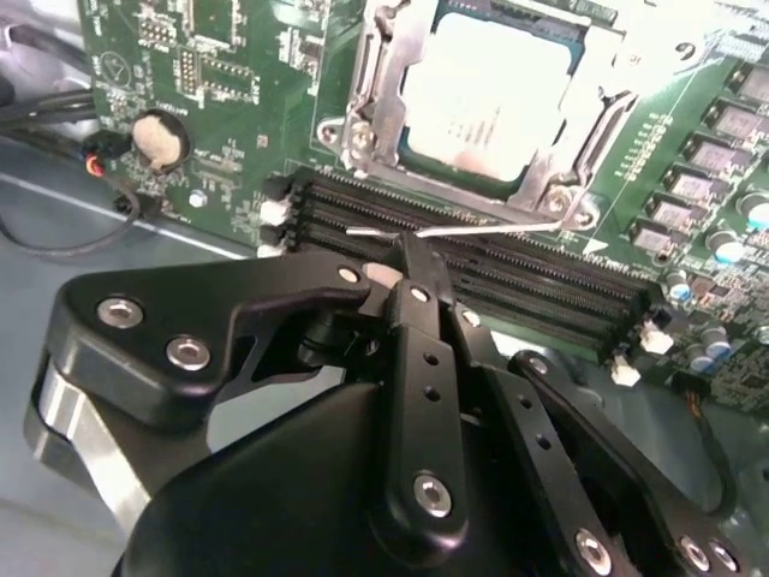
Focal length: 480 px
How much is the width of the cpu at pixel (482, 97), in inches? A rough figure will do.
2 in

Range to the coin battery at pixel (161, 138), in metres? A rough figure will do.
0.18 m

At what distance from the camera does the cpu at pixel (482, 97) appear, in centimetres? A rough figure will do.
14 cm

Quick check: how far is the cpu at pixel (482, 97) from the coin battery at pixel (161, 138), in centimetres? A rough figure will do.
12 cm

